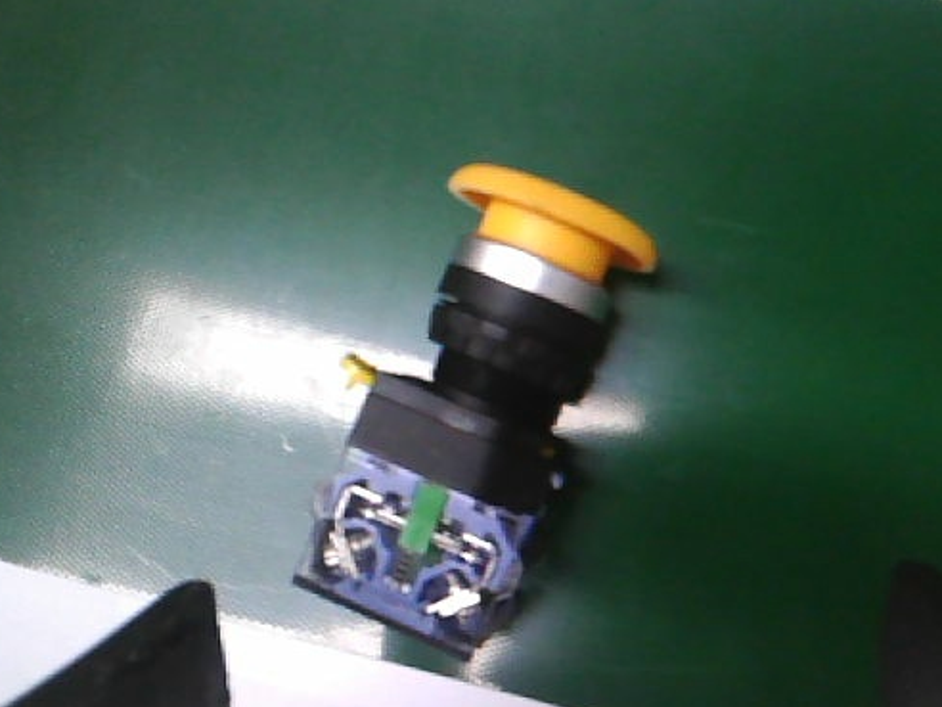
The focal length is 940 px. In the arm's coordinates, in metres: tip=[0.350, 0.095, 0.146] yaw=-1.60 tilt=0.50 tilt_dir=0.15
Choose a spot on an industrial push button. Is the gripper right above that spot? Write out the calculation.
Industrial push button: pixel (487, 412)
Where the gripper would land: (600, 601)
Error right in the picture ≈ -0.017 m
Error up in the picture ≈ 0.034 m
Picture right, in the arm's axes = (cos(yaw), sin(yaw)) = (cos(-1.60), sin(-1.60)) = (-0.029, -1.000)
Picture up, in the arm's axes = (-sin(yaw), cos(yaw)) = (1.000, -0.029)
Move = error right · picture right + error up · picture up = -0.017 · (-0.029, -1.000) + 0.034 · (1.000, -0.029) = (0.034, 0.016) m
New position = tip + move = (0.350, 0.095) + (0.034, 0.016) = (0.384, 0.111) m
Distance to move = √(0.034² + 0.016²) = 0.038 m
Lined up (within 0.02 m)? 0.038 ≥ 0.02, so no
